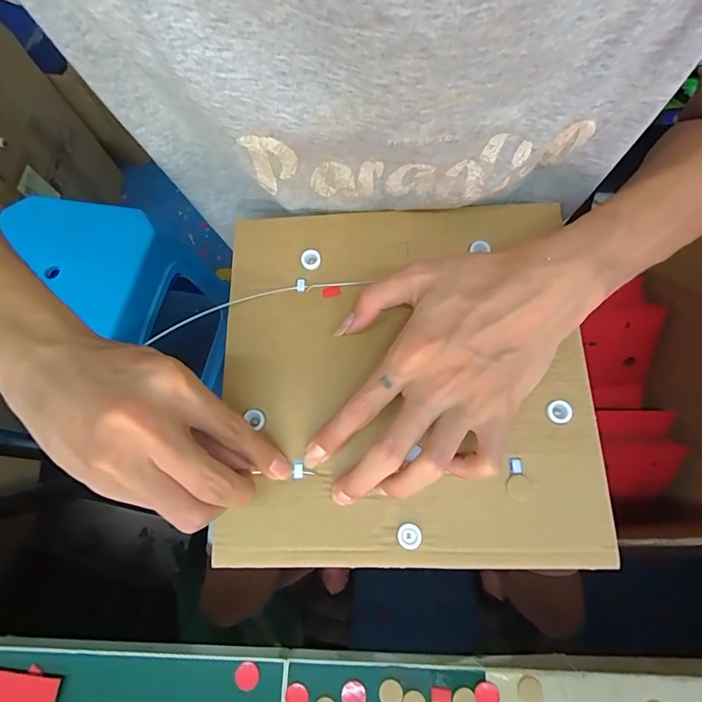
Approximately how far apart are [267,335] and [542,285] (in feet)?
0.531

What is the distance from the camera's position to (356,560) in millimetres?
220

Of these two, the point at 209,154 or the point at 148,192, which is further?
the point at 148,192

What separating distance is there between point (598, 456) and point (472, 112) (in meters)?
0.190

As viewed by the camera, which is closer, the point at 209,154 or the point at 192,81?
the point at 192,81

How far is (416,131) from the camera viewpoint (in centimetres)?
19.1

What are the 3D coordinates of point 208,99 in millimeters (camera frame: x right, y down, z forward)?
(-67, -118, 189)

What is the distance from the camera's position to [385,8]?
138mm

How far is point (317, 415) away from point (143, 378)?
0.100 metres

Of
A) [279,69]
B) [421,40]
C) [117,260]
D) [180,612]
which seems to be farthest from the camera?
[180,612]

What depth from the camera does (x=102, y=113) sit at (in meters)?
1.148

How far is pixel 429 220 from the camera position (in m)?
0.272

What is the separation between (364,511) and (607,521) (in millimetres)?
130

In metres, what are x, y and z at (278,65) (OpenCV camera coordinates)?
(-0.031, -0.123, 0.174)

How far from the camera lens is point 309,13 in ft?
0.491

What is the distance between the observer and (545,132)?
19.1 centimetres

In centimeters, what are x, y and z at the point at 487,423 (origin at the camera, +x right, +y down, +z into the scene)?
(7.2, 3.8, 21.3)

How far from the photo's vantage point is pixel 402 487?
0.205 metres

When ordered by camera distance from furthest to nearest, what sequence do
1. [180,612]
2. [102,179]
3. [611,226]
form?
[102,179]
[180,612]
[611,226]

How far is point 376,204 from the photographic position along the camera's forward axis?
27.2 centimetres

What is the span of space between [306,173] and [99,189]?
1280 millimetres

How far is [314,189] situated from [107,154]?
4.528 ft

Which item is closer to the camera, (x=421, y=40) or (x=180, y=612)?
(x=421, y=40)
